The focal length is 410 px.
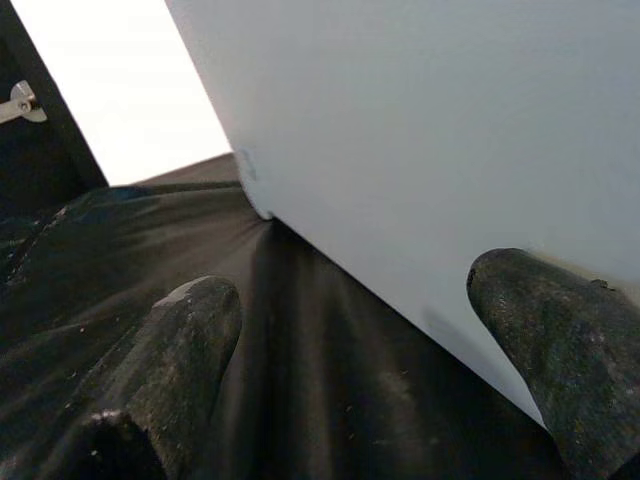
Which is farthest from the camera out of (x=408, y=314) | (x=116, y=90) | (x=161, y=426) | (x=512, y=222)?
(x=116, y=90)

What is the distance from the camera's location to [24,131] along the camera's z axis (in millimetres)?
660

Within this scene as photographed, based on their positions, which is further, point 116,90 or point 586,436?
point 116,90

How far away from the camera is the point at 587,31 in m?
0.065

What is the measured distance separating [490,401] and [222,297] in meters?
0.132

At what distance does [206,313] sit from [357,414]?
124 mm

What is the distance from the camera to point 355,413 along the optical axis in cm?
18.3

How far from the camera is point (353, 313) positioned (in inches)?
9.71

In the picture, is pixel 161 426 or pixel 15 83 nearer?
pixel 161 426

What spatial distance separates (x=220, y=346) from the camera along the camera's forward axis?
3.41 inches

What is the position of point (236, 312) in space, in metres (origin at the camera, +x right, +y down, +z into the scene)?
(-0.022, 0.018, 0.100)

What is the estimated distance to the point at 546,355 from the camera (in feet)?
0.243

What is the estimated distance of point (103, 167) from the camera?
66.7 cm

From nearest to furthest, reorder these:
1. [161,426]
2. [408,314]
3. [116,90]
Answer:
[161,426] < [408,314] < [116,90]

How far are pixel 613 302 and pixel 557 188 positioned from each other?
0.082 ft

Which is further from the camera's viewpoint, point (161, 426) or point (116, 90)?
point (116, 90)

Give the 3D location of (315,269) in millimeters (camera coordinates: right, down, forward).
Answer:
(-8, 21, 300)

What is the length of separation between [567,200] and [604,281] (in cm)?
1.7

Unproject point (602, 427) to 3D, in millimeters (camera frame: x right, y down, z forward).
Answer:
(41, 28, 61)

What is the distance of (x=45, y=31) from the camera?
573 mm

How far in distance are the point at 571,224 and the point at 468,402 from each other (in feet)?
0.385

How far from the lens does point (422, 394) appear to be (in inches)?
7.27
